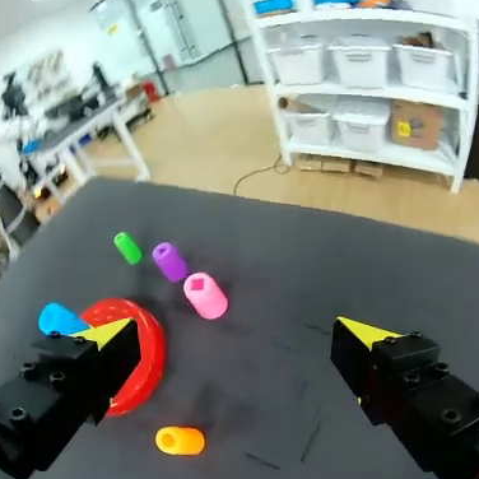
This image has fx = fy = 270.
Question: How far from the pink cylinder @ (201, 291) is the purple cylinder @ (167, 259)? Report lengths in centimeters.
Answer: The purple cylinder @ (167, 259) and the pink cylinder @ (201, 291) are 8.4 cm apart.

Question: How broad is the pink cylinder @ (201, 291)? Report lengths in centimeters.
Answer: The breadth of the pink cylinder @ (201, 291) is about 3.6 cm.

Question: Tell me which of the purple cylinder @ (167, 259) and the green cylinder @ (128, 249) sits nearer to the lens.
Answer: When the purple cylinder @ (167, 259) and the green cylinder @ (128, 249) are compared by distance to the camera, the closer is the purple cylinder.

Question: Give me the direct distance from the orange cylinder @ (173, 440) to the green cylinder @ (128, 249). Report lengths in centimeters.
Answer: Straight-line distance, the orange cylinder @ (173, 440) to the green cylinder @ (128, 249): 30.1 cm.

Question: How much distance separates the camera from the pink cylinder @ (201, 291)? Report lengths in centimeters.
Answer: From the viewpoint of this photo, the pink cylinder @ (201, 291) is 29.4 cm away.

